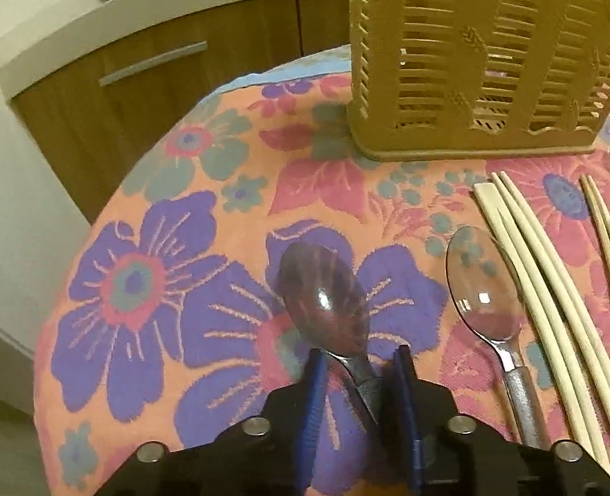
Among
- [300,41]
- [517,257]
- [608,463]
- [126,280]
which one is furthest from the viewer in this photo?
[300,41]

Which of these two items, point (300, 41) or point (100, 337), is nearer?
point (100, 337)

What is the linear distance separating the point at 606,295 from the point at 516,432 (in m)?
0.09

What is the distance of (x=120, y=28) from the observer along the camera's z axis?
0.981 feet

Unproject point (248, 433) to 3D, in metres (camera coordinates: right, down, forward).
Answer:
(-0.015, 0.043, 0.074)

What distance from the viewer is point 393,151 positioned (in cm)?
19.1

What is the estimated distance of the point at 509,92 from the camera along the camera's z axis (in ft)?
0.51

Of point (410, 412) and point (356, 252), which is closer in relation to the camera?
point (410, 412)

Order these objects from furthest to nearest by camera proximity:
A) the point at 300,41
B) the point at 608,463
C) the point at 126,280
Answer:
the point at 300,41
the point at 126,280
the point at 608,463

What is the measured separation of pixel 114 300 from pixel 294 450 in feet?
0.43

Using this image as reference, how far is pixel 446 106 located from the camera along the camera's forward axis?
166 millimetres

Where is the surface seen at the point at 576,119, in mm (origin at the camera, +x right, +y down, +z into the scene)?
(172, -90, 168)

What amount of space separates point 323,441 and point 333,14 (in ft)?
1.31

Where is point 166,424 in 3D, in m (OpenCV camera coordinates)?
(-0.058, 0.068, 0.120)

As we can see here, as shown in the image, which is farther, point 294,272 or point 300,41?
point 300,41

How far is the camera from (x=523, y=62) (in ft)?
0.46

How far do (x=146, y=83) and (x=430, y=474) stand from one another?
0.46 m

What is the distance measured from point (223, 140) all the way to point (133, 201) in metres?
0.07

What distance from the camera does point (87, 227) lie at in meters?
0.52

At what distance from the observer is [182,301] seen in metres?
0.15

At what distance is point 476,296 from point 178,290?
134 mm

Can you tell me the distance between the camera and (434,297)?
138 mm

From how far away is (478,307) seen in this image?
0.13m
